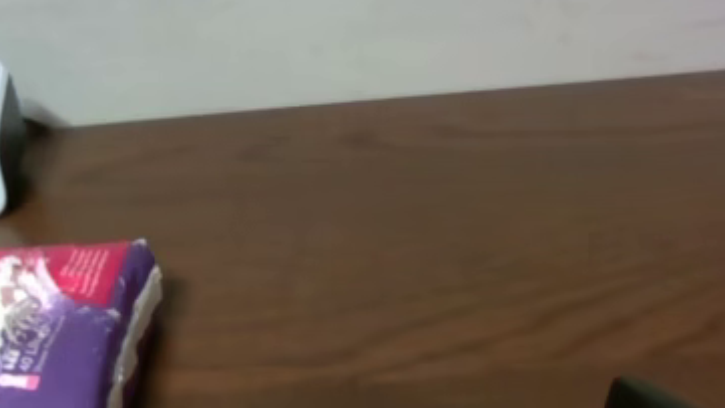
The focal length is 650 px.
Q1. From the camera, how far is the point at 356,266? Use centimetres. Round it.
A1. Estimated at 40 centimetres.

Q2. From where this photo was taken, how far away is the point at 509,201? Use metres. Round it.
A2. Approximately 0.46 metres.

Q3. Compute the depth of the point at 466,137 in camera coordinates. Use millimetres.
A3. The camera is 550 millimetres from the point at 466,137.

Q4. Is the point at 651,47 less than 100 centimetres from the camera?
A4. yes

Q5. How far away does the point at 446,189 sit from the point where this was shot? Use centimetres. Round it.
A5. Roughly 48 centimetres.

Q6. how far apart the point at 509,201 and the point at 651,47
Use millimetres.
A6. About 287 millimetres.

